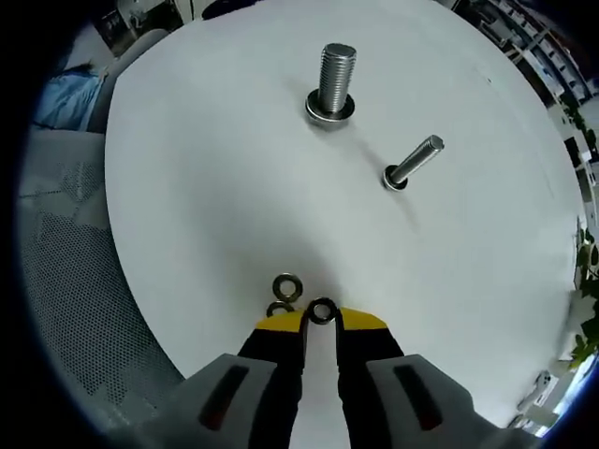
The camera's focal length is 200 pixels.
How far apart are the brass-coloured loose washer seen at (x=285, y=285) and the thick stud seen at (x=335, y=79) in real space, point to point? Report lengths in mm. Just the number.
134
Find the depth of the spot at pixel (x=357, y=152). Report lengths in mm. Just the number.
140
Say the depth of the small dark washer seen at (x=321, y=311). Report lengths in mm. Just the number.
123
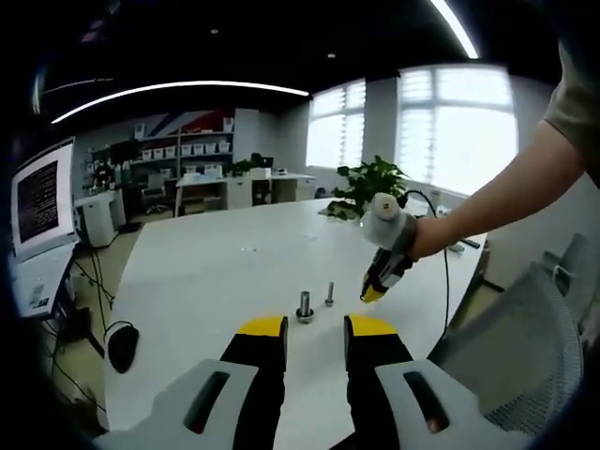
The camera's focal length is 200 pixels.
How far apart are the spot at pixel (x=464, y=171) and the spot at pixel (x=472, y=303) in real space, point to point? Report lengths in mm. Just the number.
1500
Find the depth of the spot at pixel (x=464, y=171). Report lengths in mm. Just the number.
1797
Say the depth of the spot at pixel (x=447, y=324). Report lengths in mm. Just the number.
340
